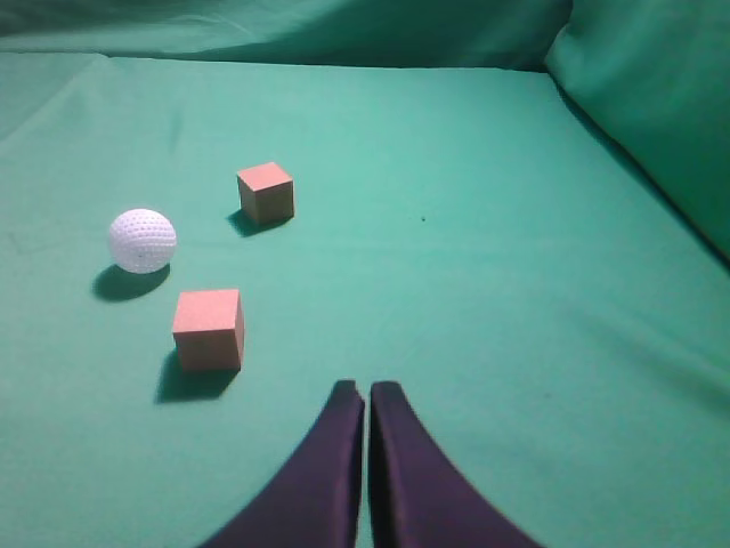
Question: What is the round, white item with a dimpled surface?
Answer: A golf ball or similar dimpled ball

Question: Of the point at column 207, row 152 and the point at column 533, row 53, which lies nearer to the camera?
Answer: Going with the point at column 207, row 152.

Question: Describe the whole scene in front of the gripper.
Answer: Two reddish blocks and a white dimpled ball rest on a green cloth-like surface, all toward the left side. The right side of the surface is mostly empty, and the dark tips of a gripper point in from the bottom edge.

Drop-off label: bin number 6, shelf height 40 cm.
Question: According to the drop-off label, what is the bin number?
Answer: The bin number is 6.

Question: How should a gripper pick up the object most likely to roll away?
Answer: Close both fingers gently and evenly around its middle so it doesn't get knocked away.

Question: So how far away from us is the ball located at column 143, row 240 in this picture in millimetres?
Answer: Approximately 326 mm.

